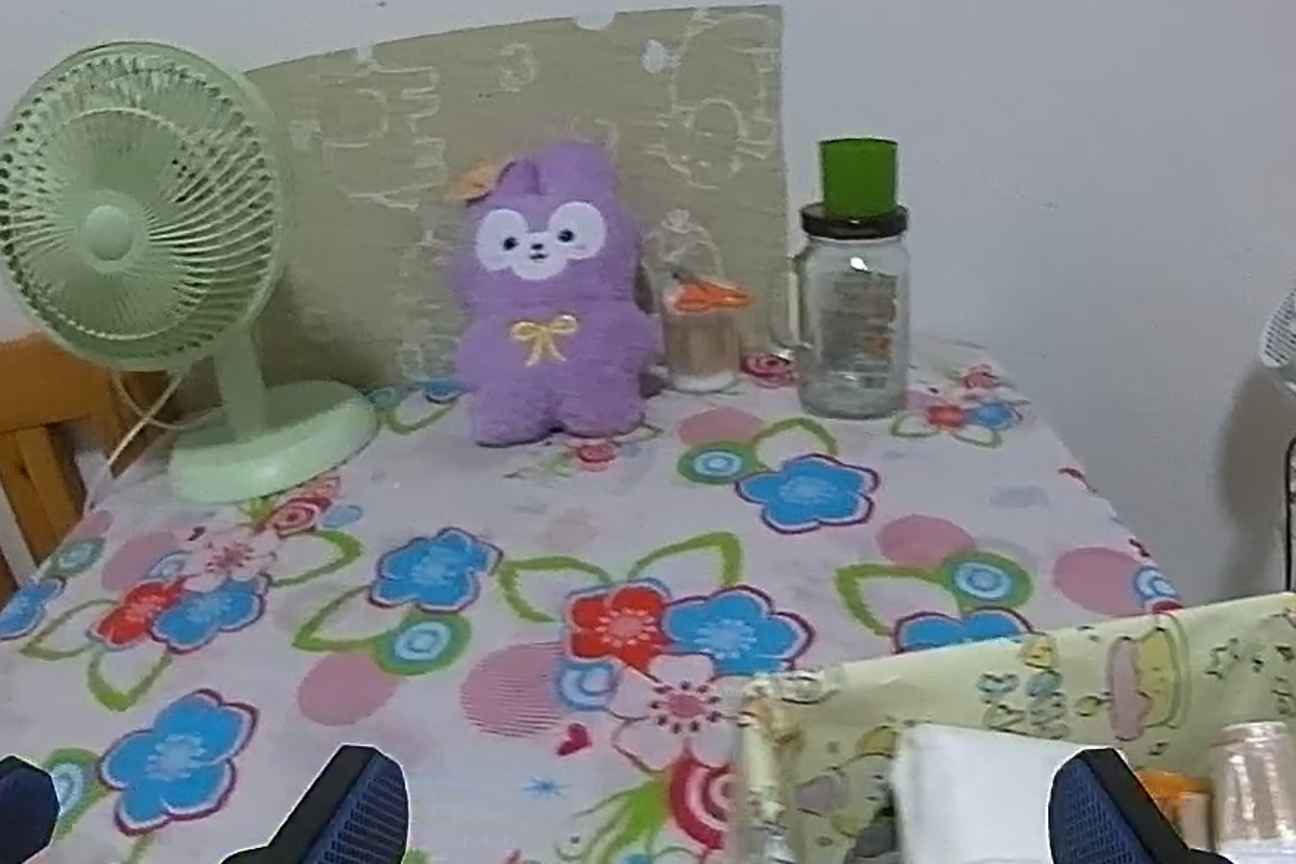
**Question:** If this photo were turned upside down, which would then appear lower in it: the green desk fan or the purple plush toy?
**Answer:** the green desk fan

**Question:** If each half of the frame held a separate inventory, which half's inventory, right or left, would contain the green desk fan?
**Answer:** left

**Question:** In image terms, which way, right or left, should the gripper shift to go from the green lid over to the green desk fan?
**Answer:** left

**Question:** If the green lid stays put and the purple plush toy is nudged so they touch, which way is the purple plush toy nudged, right or left, as the camera sees it?
**Answer:** right

